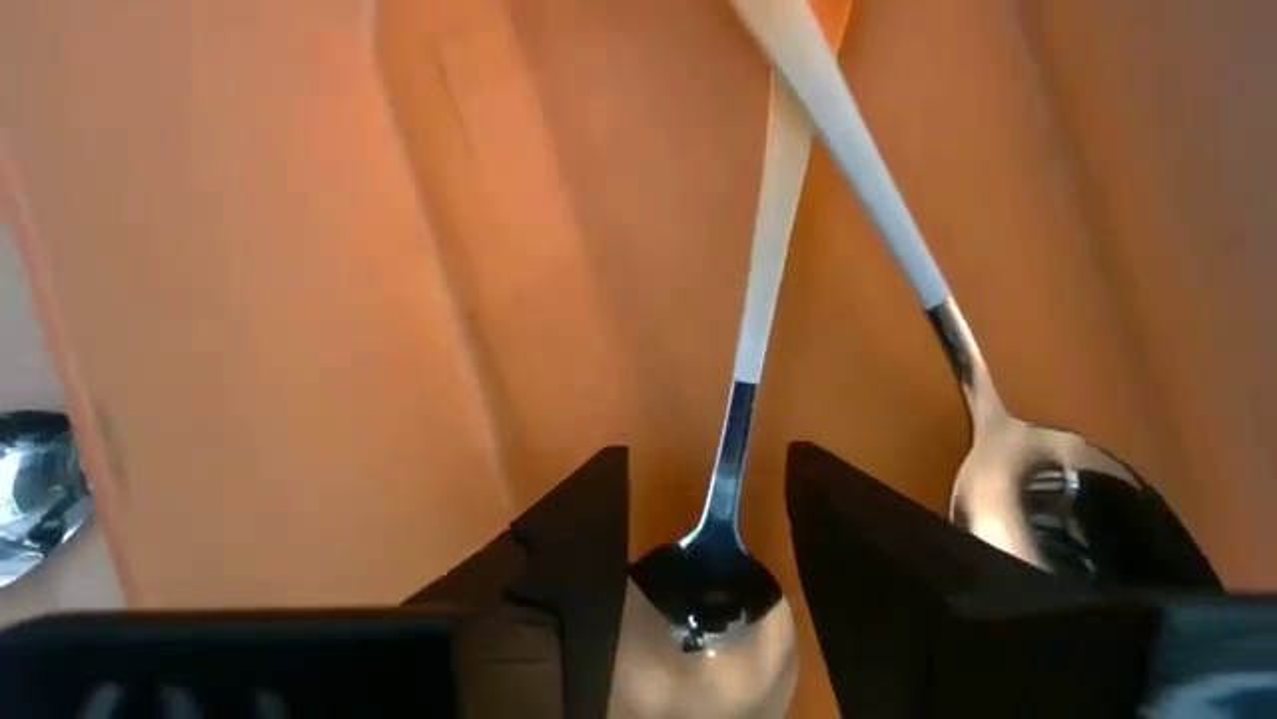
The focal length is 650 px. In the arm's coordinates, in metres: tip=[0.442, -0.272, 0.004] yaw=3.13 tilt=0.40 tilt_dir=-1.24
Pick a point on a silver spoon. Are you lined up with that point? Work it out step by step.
Silver spoon: pixel (46, 502)
Where the gripper would land: (713, 469)
Gap right in the image ≈ -0.137 m
Gap up in the image ≈ -0.012 m
Image right, in the arm's axes = (cos(yaw), sin(yaw)) = (cos(3.13), sin(3.13)) = (-1.000, 0.012)
Image up, in the arm's axes = (-sin(yaw), cos(yaw)) = (-0.012, -1.000)
Move = gap right * image right + gap up * image up = -0.137 * (-1.000, 0.012) + (-0.012) * (-0.012, -1.000) = (0.137, 0.010) m
Goal = tip + move = (0.442, -0.272) + (0.137, 0.010) = (0.579, -0.262) m
Distance to move = sqrt(0.137^2 + 0.010^2) = 0.137 m
Lined up (within 0.02 m)? 0.137 >= 0.02, so no
